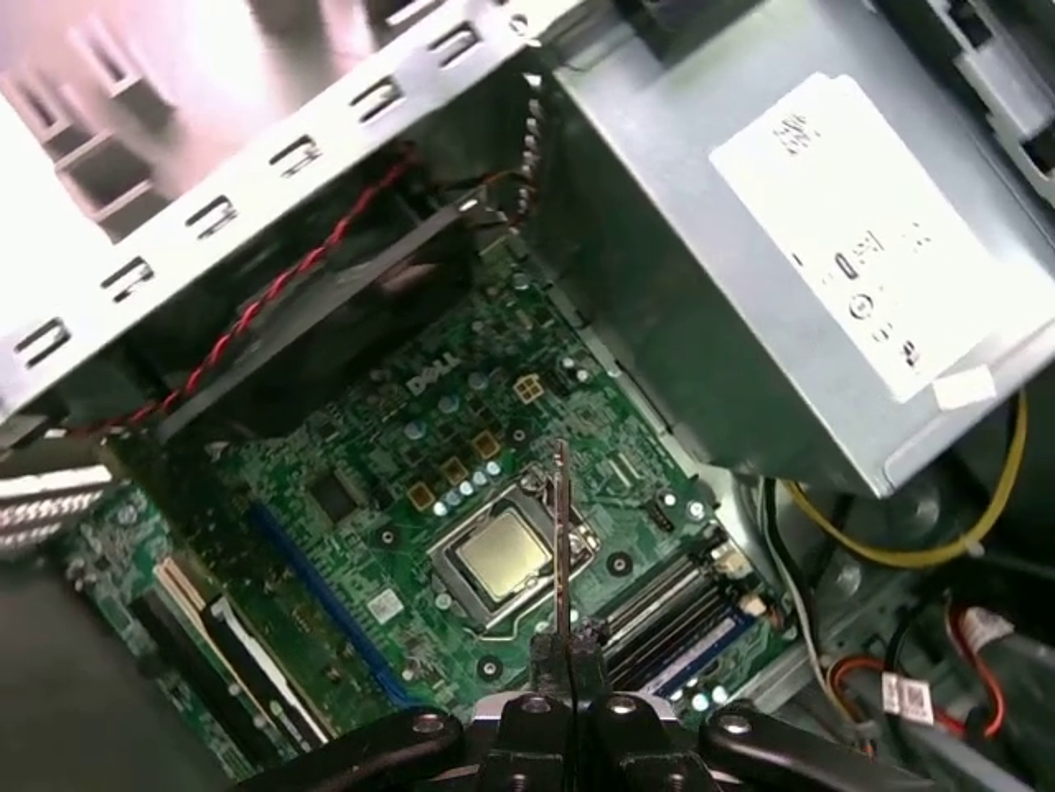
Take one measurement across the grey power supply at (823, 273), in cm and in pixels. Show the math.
Actual size ≈ 12.9 cm
Opposite edges: (633, 35), (955, 438)
Size in pixels = √((955 − 633)² + (438 − 35)²) = 516 px
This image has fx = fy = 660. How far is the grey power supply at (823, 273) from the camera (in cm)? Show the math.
Distance from the camera = focal length × actual size / size in pixels = 660 × 12.9 / 516 = 16.5 cm
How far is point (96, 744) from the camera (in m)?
0.237
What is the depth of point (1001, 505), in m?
0.234
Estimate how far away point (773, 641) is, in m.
0.301
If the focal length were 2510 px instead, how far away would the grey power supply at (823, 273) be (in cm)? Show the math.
Distance from the camera = focal length × actual size / size in pixels = 2510 × 12.9 / 516 = 62.8 cm
